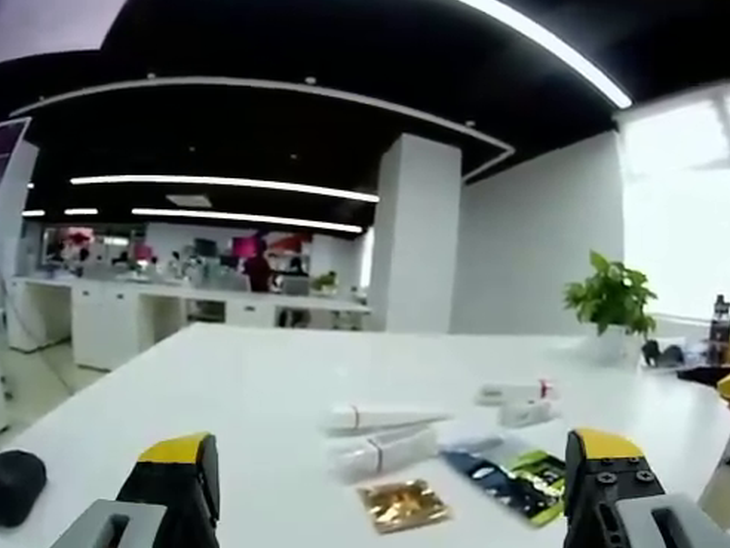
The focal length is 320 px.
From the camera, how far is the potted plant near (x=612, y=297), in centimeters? It's 80.0 cm away.
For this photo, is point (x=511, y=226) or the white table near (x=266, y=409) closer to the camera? The white table near (x=266, y=409) is closer to the camera.
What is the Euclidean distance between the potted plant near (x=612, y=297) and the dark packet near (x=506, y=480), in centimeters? My estimate is 89.7 cm.
